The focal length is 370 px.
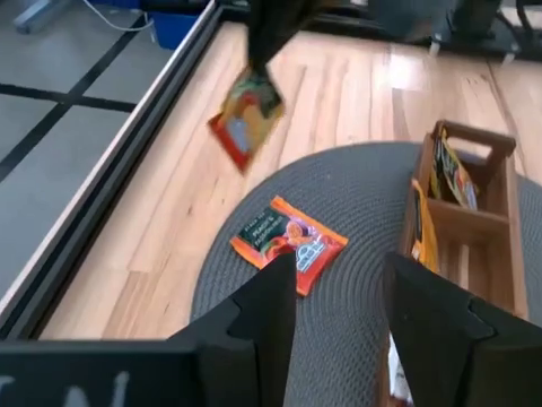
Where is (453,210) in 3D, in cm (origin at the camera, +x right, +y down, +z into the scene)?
(14.0, 0.6, 26.8)

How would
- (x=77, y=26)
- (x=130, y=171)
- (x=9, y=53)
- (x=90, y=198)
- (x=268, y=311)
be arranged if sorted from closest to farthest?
1. (x=268, y=311)
2. (x=90, y=198)
3. (x=130, y=171)
4. (x=9, y=53)
5. (x=77, y=26)

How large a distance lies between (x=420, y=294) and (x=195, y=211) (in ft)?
0.888

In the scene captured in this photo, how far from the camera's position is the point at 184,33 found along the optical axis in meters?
1.963

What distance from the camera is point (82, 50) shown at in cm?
206.8

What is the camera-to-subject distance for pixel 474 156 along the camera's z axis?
32.3 centimetres

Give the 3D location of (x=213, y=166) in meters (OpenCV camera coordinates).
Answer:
(-0.054, -0.036, 0.362)

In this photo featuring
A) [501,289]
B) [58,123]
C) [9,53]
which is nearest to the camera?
[501,289]

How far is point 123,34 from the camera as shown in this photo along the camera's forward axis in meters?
2.180

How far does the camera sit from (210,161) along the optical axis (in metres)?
0.367

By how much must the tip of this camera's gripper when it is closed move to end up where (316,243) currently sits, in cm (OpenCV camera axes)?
(1.7, 1.3, 18.9)

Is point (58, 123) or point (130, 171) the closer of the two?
point (130, 171)

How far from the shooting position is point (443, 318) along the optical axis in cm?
6.4

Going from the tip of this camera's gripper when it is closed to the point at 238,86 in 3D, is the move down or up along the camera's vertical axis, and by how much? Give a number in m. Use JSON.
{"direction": "up", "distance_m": 0.104}

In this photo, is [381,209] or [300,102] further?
[300,102]

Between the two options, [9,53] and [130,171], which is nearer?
[130,171]

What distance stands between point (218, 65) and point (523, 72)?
418 mm

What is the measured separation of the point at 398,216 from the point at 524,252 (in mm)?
112

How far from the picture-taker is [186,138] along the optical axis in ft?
1.274

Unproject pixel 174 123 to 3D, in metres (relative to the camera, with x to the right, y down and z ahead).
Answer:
(-0.102, -0.085, 0.403)

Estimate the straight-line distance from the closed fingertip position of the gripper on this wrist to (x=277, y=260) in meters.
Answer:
0.022

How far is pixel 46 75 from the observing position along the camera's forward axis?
6.287ft

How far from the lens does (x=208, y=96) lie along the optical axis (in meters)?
0.432

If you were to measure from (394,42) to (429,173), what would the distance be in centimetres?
31.9

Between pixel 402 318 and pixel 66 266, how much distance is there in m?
0.264

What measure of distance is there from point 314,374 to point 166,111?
1.000 feet

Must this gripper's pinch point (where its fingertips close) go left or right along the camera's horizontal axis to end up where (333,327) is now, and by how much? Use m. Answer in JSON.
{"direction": "right", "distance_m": 0.024}
